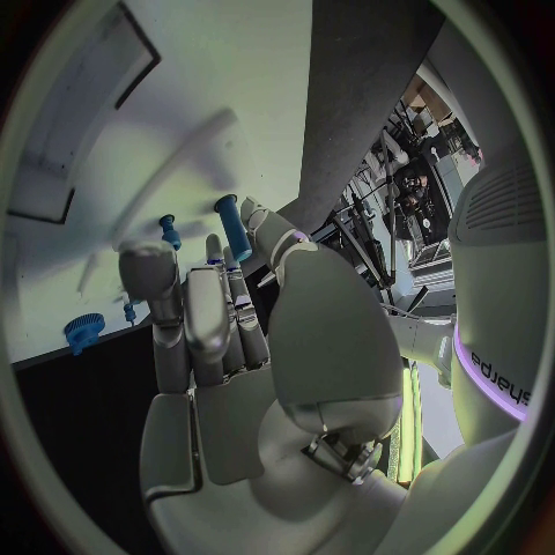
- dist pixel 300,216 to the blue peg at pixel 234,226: 9 inches
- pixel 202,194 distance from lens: 4 inches
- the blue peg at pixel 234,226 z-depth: 5 inches
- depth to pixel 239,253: 5 inches
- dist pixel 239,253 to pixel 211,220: 2 inches
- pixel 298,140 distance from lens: 4 inches
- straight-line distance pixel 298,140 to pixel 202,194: 3 inches
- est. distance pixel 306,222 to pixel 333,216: 8 inches
